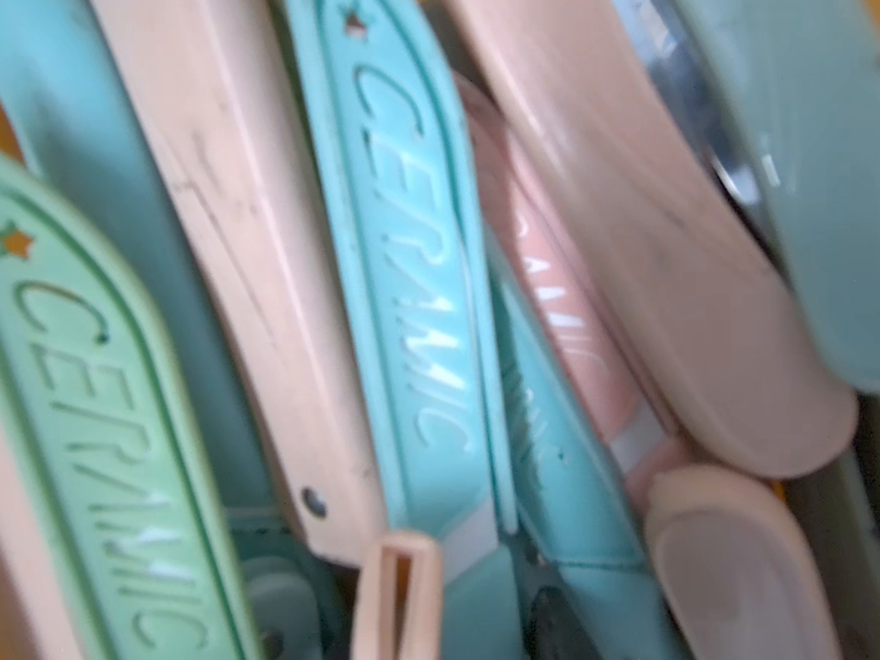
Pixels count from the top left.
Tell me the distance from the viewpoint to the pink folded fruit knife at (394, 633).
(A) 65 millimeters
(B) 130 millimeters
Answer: (A) 65 millimeters
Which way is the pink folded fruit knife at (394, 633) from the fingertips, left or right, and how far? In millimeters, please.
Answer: Left: 7 millimeters
